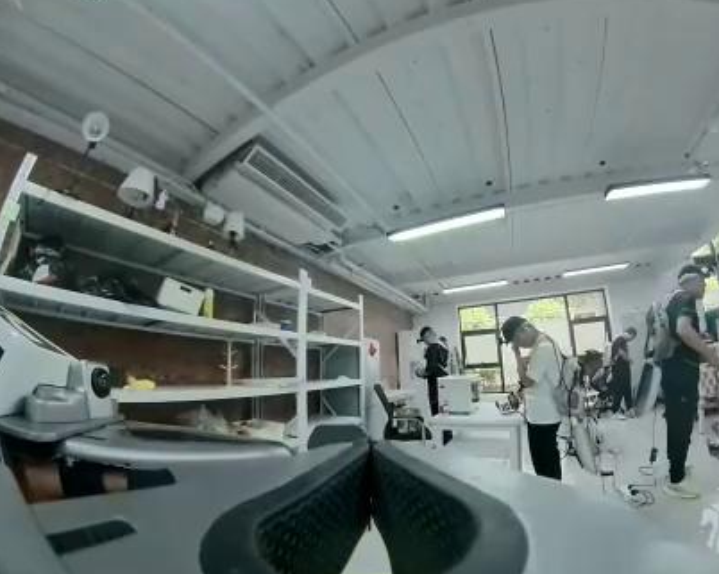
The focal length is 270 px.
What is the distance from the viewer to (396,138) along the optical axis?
212.9cm

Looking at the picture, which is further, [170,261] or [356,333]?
[356,333]

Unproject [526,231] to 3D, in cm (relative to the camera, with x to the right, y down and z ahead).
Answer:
(243.2, -84.1, 352.9)

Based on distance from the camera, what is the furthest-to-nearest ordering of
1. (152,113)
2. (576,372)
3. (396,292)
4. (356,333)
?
1. (396,292)
2. (356,333)
3. (152,113)
4. (576,372)

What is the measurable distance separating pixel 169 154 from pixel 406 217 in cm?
266.9

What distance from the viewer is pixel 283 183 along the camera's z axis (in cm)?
225.9

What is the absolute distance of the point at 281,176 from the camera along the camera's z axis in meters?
2.21

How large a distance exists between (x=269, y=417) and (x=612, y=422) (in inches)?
202.38

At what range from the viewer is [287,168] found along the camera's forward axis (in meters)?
2.15

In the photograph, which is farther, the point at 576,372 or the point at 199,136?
the point at 199,136

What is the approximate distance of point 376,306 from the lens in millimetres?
5221

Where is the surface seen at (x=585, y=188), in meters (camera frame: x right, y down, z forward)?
(2.374, -1.085, 2.264)

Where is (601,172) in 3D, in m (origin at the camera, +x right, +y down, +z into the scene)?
(2.572, -1.280, 2.180)

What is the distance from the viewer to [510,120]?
5.996 ft

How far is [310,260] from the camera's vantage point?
3589 millimetres

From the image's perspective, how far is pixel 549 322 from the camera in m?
5.13

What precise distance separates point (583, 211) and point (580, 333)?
3.29 meters

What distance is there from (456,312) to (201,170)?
5.71 meters

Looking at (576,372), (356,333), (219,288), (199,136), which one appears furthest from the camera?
(356,333)

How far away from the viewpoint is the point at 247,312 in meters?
2.62

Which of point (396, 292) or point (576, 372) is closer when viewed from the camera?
point (576, 372)

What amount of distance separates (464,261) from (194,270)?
426.5cm

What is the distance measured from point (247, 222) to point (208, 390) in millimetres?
1803
